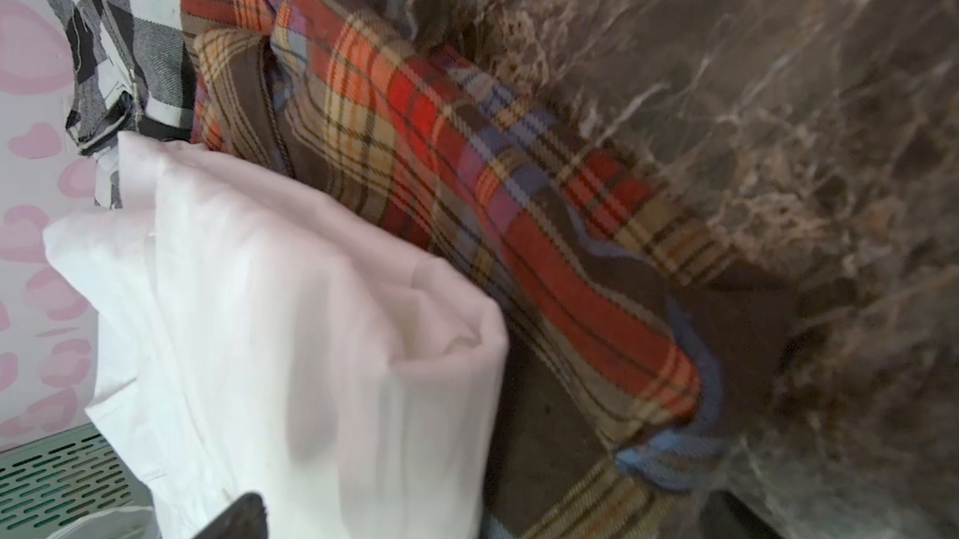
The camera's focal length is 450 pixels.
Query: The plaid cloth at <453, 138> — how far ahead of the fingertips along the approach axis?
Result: 0.042 m.
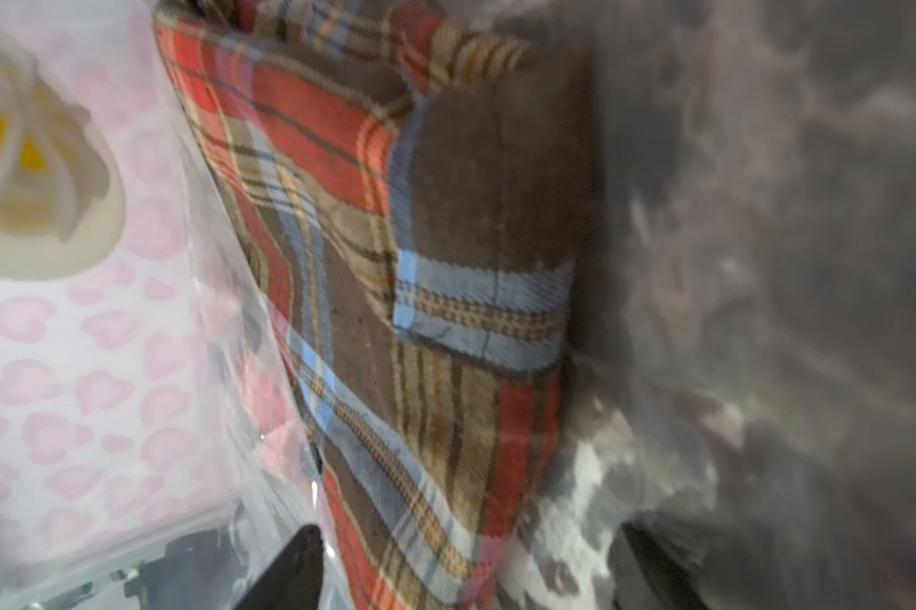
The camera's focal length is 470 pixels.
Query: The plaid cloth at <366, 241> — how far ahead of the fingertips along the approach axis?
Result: 0.029 m.
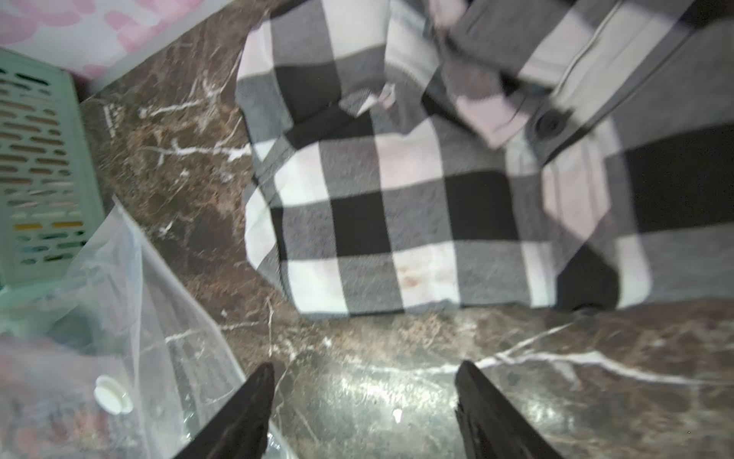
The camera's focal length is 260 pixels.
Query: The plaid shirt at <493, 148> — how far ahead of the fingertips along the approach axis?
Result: 0.081 m.
